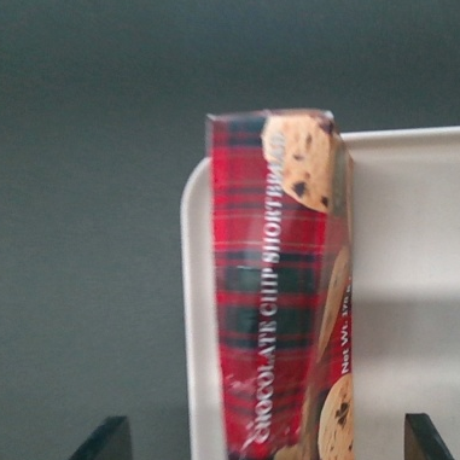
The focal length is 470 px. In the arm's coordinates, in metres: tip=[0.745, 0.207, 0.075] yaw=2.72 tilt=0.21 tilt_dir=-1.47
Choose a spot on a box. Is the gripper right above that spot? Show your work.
Box: at (283, 356)
Going straight down, the gripper lands at: (264, 417)
Offset right in the picture ≈ 0.011 m
Offset up in the picture ≈ 0.027 m
Picture right, in the arm's axes = (cos(yaw), sin(yaw)) = (cos(2.72), sin(2.72)) = (-0.912, 0.409)
Picture up, in the arm's axes = (-sin(yaw), cos(yaw)) = (-0.409, -0.912)
Move = offset right × picture right + offset up × picture up = 0.011 × (-0.912, 0.409) + 0.027 × (-0.409, -0.912) = (-0.021, -0.020) m
Target = tip + move = (0.745, 0.207) + (-0.021, -0.020) = (0.724, 0.187) m
Distance to move = √((-0.021)² + (-0.020)²) = 0.029 m
Lined up (within 0.02 m)? 0.029 ≥ 0.02, so no
